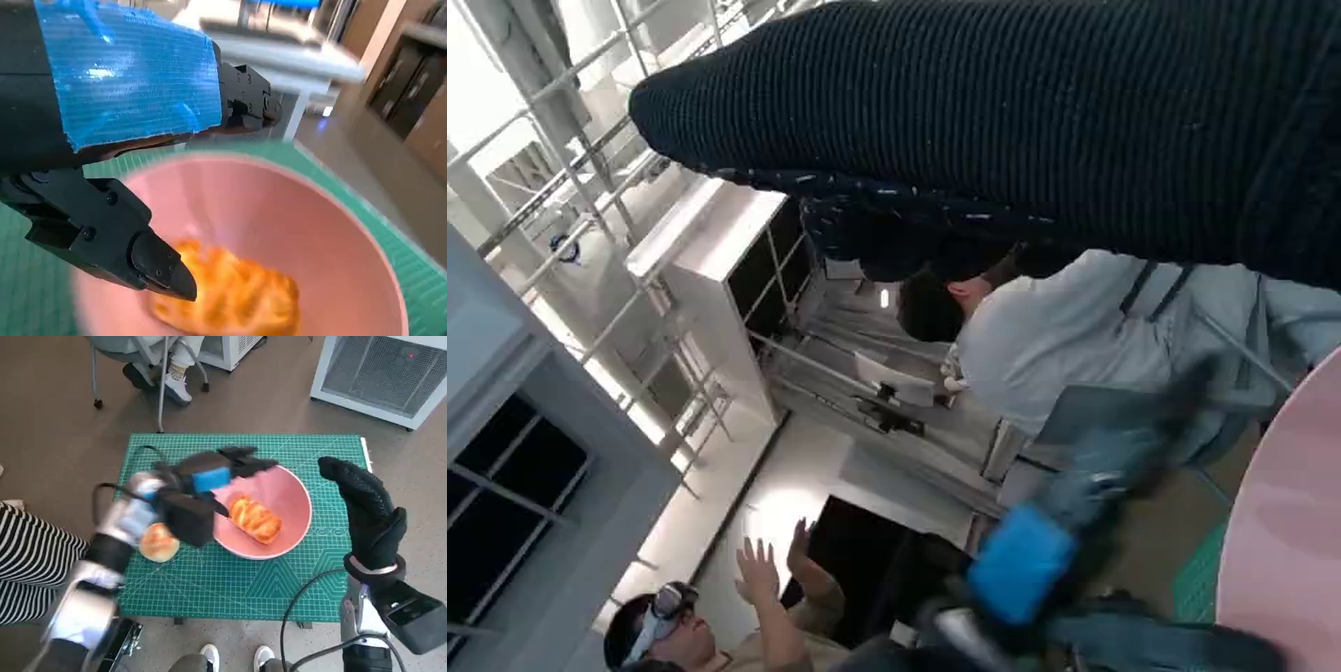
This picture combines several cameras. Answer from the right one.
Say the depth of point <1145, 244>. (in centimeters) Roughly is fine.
About 8cm
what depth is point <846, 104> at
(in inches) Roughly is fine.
About 3in
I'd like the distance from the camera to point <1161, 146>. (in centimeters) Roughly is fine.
About 7cm
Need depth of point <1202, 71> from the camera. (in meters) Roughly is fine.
About 0.07m
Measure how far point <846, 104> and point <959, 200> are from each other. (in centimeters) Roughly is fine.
About 2cm
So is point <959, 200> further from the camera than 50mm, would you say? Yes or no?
Yes
